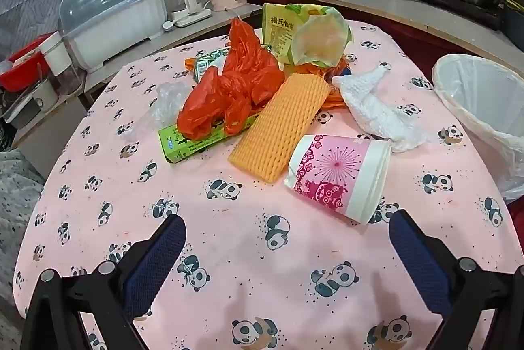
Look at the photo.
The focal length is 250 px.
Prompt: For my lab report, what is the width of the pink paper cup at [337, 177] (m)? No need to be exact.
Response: 0.09

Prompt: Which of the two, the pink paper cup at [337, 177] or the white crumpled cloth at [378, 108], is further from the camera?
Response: white crumpled cloth

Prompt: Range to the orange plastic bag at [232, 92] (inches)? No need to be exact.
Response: 11

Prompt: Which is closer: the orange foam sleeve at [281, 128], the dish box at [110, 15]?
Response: orange foam sleeve

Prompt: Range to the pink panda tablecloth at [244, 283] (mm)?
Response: 178

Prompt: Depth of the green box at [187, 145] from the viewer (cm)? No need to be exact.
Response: 28

